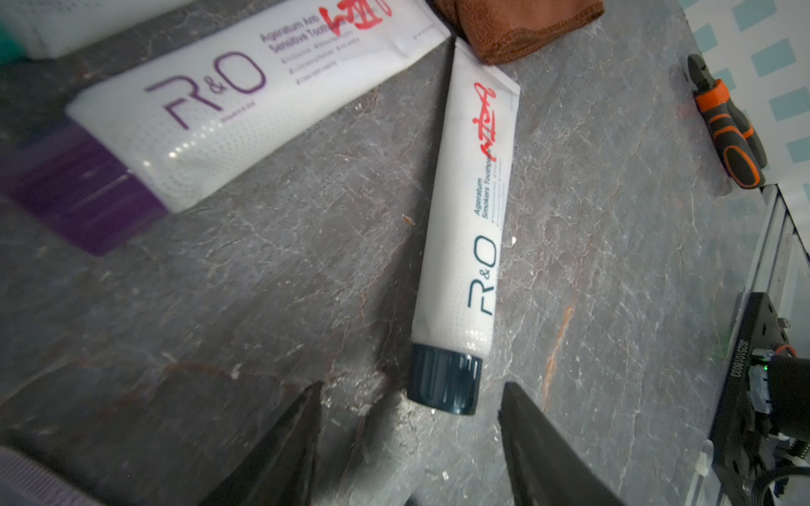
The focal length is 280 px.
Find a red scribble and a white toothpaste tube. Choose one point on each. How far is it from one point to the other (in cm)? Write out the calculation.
Red scribble: at (485, 120), depth: about 14.1 cm
White toothpaste tube: at (454, 324), depth: about 11.0 cm
Difference across the image: about 9.0 cm
Depth difference = 14.1 - 11.0 = 3.1 cm
Straight-line distance = sqrt(difference across the image^2 + depth difference^2) = sqrt(9.0^2 + 3.1^2) = 9.5 cm
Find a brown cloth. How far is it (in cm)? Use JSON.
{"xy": [507, 28], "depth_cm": 14.6}
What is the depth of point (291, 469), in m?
0.08
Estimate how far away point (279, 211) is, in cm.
10.7
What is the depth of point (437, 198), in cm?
12.9
